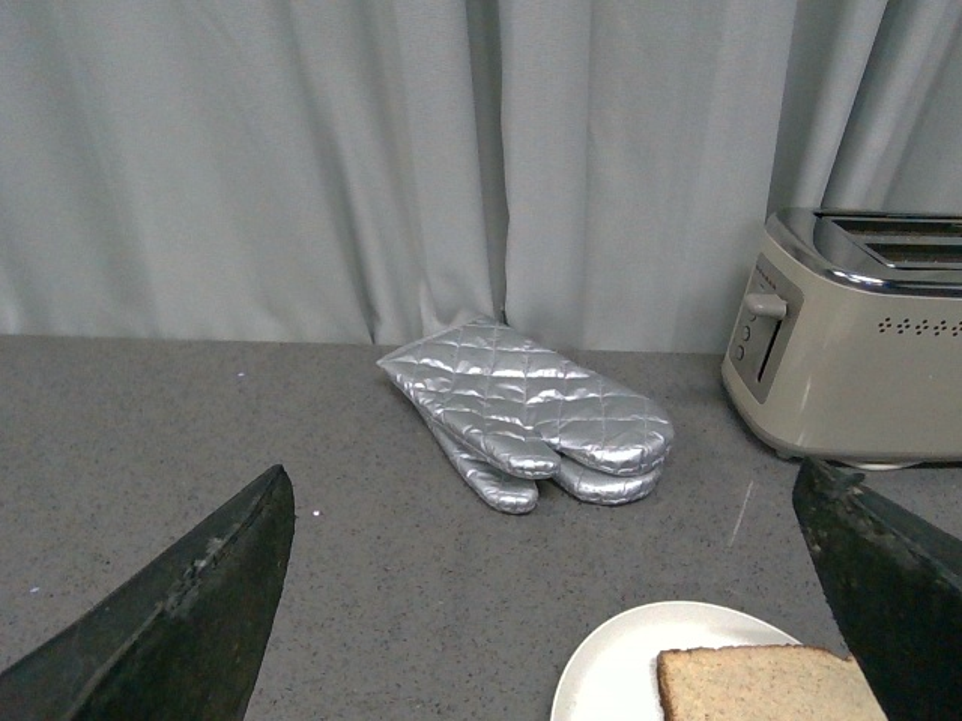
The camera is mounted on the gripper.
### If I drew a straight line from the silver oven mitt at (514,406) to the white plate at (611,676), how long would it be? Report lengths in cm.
Roughly 24.7 cm.

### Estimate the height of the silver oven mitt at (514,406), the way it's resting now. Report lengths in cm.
It's 5.1 cm tall.

